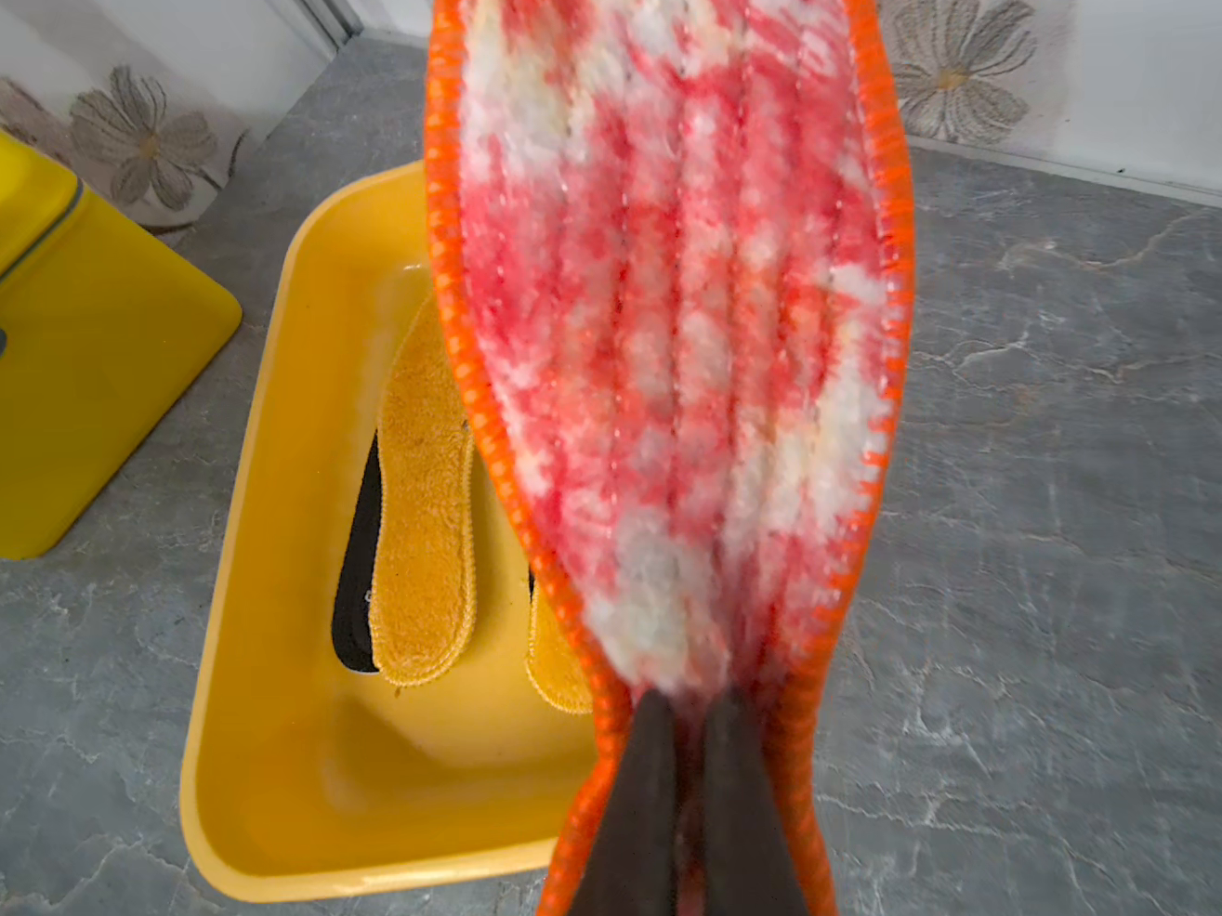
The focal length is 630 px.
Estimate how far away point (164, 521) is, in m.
0.414
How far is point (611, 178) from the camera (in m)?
0.093
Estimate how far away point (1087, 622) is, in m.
0.282
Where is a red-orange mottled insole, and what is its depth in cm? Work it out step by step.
Position in the image: (672, 267)
Edges: (466, 392), (902, 362)
Size in the image = sqrt((902 - 466)**2 + (392 - 362)**2) = 437 px
Real size ~ 6.4 cm
Distance from the camera = focal length * real size / size in the image = 630 * 6.4 / 437 = 9.2 cm
